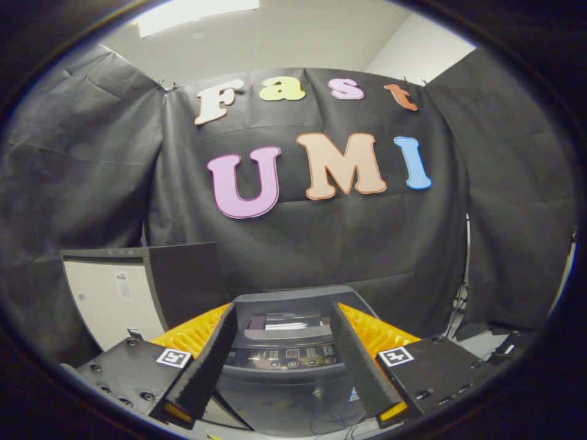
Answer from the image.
Input: Tell me if the point at 416,175 is beyond 300 millimetres from the camera. Reply YES or NO.
Output: YES.
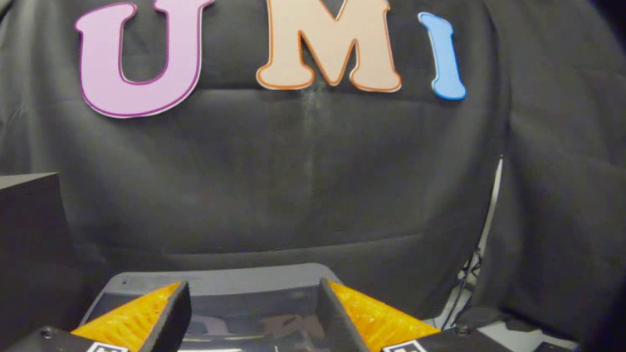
Input: Tell me if the black cloth wall at 255,177 is beyond 240 millimetres from the camera. Reply YES or NO.
Output: YES.
